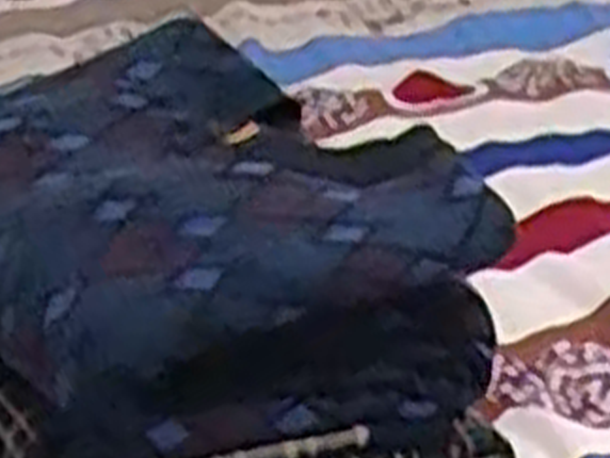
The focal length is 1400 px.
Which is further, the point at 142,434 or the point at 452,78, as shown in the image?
the point at 452,78

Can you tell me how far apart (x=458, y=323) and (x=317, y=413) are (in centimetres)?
8.6

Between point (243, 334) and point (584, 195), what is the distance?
0.521 meters

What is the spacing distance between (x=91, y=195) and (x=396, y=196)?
0.482 feet

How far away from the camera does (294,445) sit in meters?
0.675

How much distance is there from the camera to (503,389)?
837 millimetres

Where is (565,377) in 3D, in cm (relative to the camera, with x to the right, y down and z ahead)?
(16.3, 9.3, 86.5)

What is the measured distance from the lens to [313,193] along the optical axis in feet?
2.275

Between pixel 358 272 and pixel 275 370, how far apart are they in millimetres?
60

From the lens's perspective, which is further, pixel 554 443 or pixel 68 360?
pixel 554 443

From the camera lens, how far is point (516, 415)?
0.818m

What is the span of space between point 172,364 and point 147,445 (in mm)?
38

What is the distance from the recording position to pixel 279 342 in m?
0.645

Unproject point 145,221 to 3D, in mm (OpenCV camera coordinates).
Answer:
(-75, -3, 670)

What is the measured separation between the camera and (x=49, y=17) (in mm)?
1379

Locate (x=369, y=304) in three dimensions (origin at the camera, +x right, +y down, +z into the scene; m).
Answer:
(0.031, 0.035, 0.660)

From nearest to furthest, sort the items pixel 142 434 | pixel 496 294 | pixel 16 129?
pixel 142 434
pixel 16 129
pixel 496 294

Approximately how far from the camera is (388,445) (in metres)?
0.692

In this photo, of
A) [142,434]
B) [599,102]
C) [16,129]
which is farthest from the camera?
[599,102]

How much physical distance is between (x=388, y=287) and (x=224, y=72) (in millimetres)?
199

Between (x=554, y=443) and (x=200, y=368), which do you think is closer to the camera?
(x=200, y=368)

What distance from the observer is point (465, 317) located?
2.311 feet

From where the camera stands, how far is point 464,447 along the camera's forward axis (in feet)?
2.376
